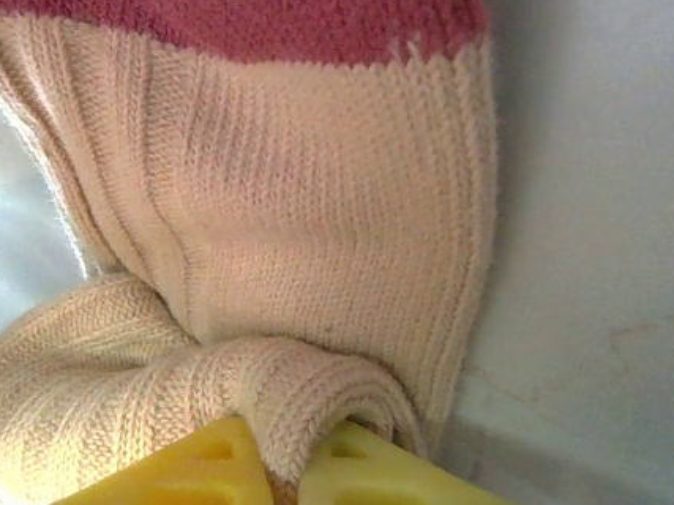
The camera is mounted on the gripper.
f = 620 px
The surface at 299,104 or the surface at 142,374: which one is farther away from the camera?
the surface at 142,374
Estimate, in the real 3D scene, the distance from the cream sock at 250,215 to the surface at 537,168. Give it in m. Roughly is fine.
0.04 m
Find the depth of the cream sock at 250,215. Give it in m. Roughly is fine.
0.08 m
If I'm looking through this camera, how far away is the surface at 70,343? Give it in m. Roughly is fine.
0.11 m
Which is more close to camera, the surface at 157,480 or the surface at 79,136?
the surface at 157,480
